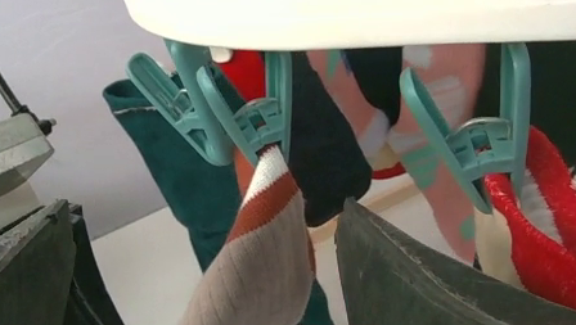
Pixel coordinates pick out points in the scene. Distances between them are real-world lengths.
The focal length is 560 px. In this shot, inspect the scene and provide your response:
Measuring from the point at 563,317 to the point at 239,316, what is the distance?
0.433ft

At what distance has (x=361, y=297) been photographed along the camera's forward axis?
0.419 feet

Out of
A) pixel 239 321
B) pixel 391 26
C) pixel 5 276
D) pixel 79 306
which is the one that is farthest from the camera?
pixel 79 306

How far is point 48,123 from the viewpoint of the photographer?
0.843 feet

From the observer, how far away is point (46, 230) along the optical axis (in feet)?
0.37

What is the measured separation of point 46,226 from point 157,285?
2.092ft

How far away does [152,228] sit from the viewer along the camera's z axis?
2.672 ft

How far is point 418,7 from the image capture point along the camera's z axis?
0.14 m

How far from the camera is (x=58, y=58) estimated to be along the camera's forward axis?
730mm

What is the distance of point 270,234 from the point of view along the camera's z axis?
18.9 cm

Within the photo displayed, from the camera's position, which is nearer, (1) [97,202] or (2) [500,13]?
(2) [500,13]

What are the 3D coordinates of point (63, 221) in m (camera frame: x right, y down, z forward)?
(-0.054, 0.014, 0.128)

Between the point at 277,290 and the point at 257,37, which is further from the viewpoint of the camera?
the point at 277,290

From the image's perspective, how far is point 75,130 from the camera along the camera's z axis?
788mm

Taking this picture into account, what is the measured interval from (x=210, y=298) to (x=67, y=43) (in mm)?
639

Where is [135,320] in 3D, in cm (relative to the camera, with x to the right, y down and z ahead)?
(-19.2, 19.8, 68.0)

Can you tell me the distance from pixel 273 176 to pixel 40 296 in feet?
0.32
